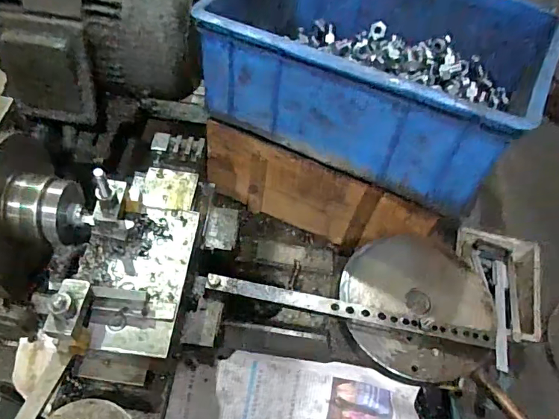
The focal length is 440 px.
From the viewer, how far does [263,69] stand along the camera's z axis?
56.5 cm

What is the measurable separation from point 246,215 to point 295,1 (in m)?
0.349

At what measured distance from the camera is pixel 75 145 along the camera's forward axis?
702 millimetres

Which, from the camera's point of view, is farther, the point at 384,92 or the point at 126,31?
the point at 126,31

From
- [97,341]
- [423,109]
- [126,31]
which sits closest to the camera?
[97,341]

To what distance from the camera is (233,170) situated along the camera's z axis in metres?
0.723

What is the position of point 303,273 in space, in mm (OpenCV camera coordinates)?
(31, 88, 581)

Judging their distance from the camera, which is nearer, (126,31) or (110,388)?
(110,388)

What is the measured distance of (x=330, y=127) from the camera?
573 millimetres

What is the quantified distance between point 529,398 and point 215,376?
151.5cm

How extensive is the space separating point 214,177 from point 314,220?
18.0 cm

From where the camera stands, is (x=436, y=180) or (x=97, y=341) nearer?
(x=97, y=341)

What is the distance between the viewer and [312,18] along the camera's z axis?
777mm

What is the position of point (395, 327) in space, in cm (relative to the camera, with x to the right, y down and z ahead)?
(13.2, 13.7, 49.7)

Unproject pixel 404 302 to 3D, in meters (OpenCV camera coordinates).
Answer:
(0.150, 0.115, 0.532)

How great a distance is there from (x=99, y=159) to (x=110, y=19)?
0.630ft

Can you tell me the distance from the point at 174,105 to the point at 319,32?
0.315 m

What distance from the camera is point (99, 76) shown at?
68.1 centimetres

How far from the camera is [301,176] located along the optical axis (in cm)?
66.8

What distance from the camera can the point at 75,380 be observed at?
421mm

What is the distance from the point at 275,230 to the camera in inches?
29.87

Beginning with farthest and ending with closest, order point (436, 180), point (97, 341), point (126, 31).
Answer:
point (126, 31) → point (436, 180) → point (97, 341)

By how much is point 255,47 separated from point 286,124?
102mm
